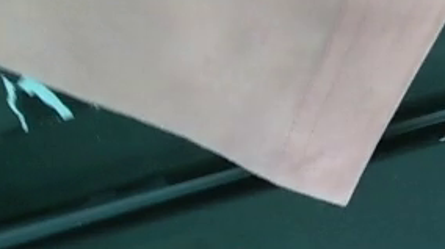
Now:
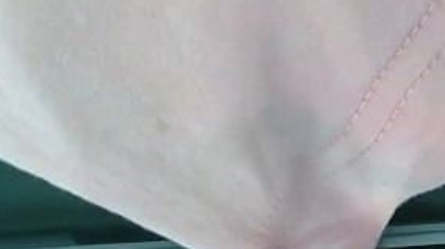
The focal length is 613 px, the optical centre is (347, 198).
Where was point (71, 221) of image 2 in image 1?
[165, 151]
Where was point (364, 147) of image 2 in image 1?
[354, 47]
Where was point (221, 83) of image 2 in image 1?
[251, 21]
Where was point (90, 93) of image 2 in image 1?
[166, 47]
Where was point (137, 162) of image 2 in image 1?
[204, 92]
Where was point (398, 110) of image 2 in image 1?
[371, 14]
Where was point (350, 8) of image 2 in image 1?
out of view
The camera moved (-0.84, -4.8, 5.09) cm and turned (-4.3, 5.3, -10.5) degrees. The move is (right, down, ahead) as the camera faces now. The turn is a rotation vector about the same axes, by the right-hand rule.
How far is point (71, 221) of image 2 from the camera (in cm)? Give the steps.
Match in image 1: (165, 151)
Lens distortion: small
Without the rotation = (165, 151) rotated by (4.3, -5.3, 10.5) degrees = (116, 63)
Disparity in y = 63 - 221 = -158 px
Pixels from centre = 63 - 198 = -135 px
Depth = (focal length × move down - pixels from centre × move ahead) / disparity = (613 × (-4.8) - (-135) × 5.09) / (-158) = (-2942.4 - (-687.15)) / (-158) = -2255.25 / (-158) = 14.3 cm
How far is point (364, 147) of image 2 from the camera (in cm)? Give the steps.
Match in image 1: (354, 47)
Lens distortion: small
Without the rotation = (354, 47) rotated by (4.3, -5.3, 10.5) degrees = (329, -4)
Disparity in y = -4 - 147 = -151 px
Pixels from centre = -4 - 198 = -202 px
Depth = (focal length × move down - pixels from centre × move ahead) / disparity = (613 × (-4.8) - (-202) × 5.09) / (-151) = (-2942.4 - (-1028.18)) / (-151) = -1914.22 / (-151) = 12.7 cm
